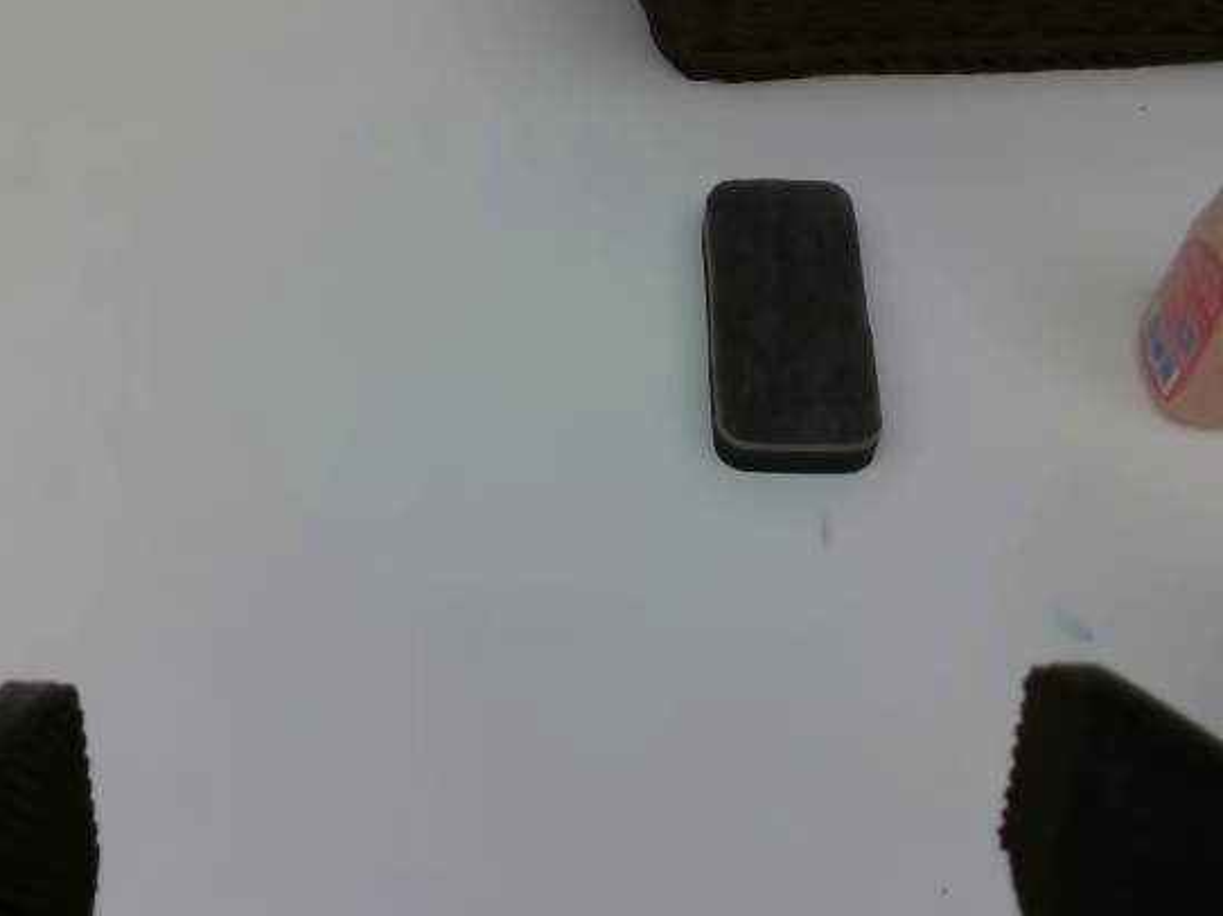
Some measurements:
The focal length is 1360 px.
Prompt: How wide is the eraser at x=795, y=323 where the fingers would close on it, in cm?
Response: About 5.2 cm.

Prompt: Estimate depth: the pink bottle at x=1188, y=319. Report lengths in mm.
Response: About 410 mm.

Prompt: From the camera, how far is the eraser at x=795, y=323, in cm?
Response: About 43.8 cm.

